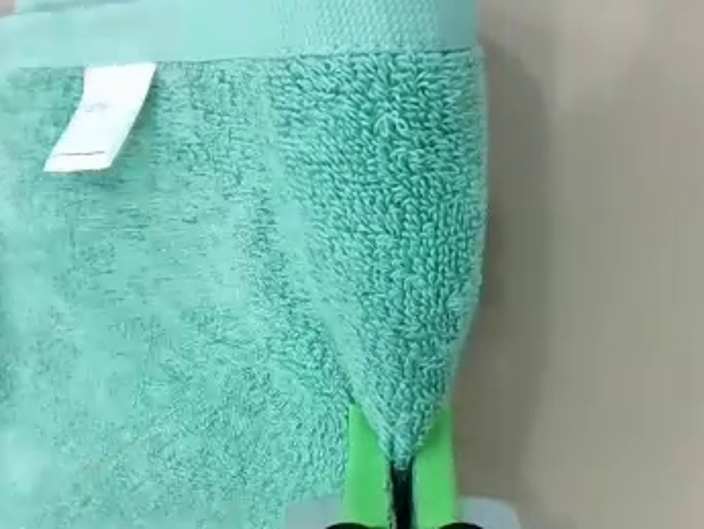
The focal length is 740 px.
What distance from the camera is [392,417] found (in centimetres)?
13.0

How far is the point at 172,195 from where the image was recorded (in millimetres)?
170

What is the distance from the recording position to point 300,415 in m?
0.173

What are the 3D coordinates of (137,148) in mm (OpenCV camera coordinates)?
(-51, -28, 171)

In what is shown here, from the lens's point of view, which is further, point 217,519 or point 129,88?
point 217,519

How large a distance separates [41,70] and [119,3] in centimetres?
3.1

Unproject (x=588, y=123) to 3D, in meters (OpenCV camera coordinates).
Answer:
(0.054, -0.032, 0.162)

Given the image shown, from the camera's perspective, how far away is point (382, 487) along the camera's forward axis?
120 millimetres

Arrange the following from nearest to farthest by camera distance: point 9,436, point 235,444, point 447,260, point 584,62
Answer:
point 447,260 → point 584,62 → point 235,444 → point 9,436

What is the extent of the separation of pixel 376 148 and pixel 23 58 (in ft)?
0.387

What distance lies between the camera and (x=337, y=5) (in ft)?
0.402

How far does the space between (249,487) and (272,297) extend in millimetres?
53

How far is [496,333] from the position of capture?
0.598 ft

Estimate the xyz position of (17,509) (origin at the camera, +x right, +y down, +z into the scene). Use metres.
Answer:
(-0.113, 0.082, 0.223)

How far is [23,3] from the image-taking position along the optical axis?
0.625 ft

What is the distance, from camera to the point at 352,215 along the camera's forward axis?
0.420ft

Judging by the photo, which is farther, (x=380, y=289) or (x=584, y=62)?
(x=584, y=62)

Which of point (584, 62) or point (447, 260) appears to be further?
point (584, 62)

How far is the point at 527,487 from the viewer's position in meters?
0.190

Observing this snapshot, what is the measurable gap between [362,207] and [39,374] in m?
0.125

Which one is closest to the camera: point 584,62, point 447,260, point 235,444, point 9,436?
point 447,260

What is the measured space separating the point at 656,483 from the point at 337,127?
12.6 cm

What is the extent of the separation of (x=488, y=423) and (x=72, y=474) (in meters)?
0.123
